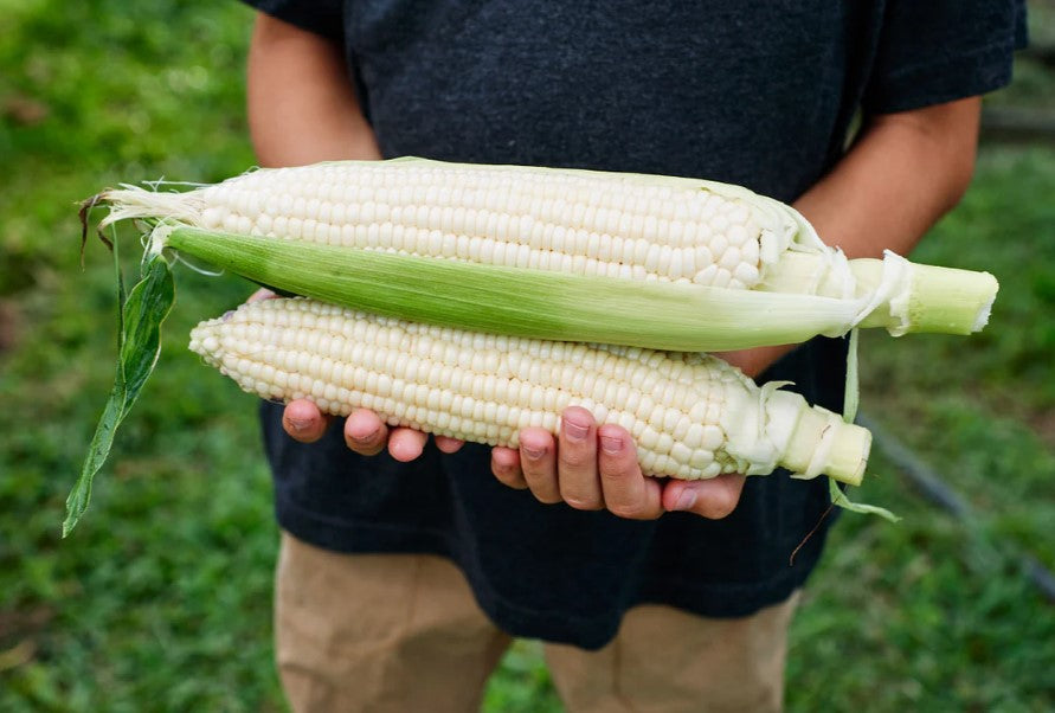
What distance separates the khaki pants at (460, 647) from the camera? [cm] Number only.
63.5

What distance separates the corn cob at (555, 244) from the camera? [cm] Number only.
48.2

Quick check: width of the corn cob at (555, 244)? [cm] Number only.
5.2

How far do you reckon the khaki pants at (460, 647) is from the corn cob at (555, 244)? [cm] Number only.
22.2

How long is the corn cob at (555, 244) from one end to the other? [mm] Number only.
282

